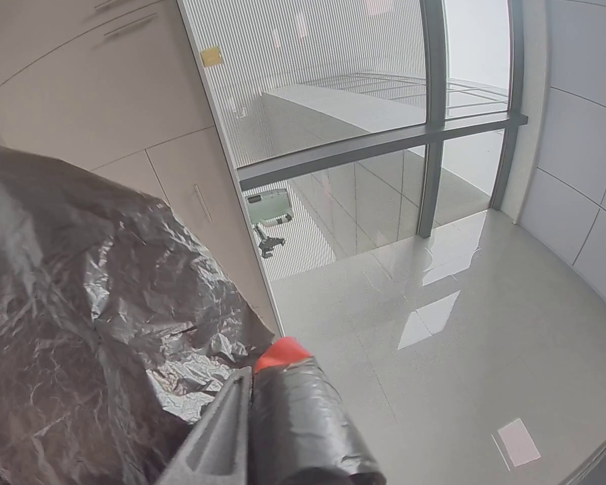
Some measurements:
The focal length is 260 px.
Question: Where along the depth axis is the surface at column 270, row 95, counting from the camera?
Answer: 1.18 metres.

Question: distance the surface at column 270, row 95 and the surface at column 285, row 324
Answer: 1.29 metres.

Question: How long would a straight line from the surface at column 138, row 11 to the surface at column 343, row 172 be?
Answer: 1.29 metres.

